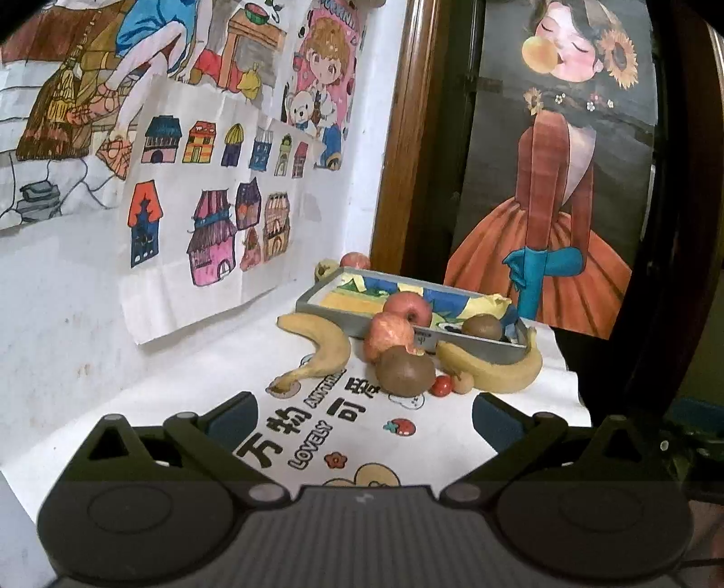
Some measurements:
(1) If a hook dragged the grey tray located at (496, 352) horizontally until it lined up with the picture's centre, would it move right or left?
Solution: Left.
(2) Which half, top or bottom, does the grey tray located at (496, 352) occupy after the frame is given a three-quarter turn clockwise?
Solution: Top.
